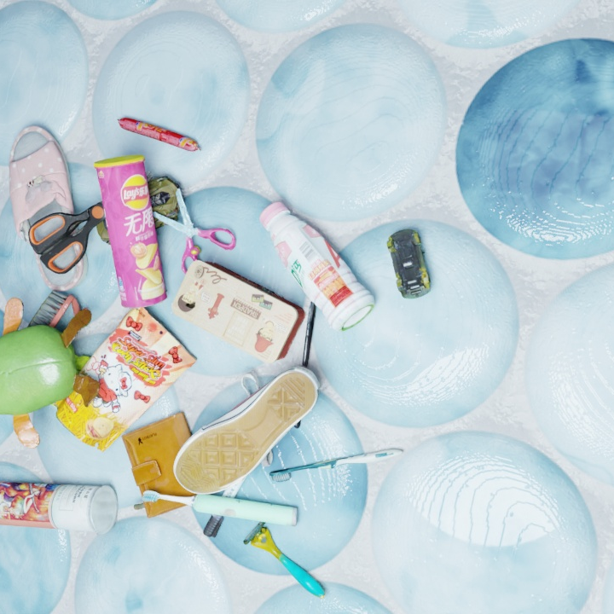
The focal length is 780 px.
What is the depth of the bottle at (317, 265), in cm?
105.3
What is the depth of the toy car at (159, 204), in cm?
117.7
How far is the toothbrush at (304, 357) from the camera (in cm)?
107.8
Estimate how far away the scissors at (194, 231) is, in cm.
113.2
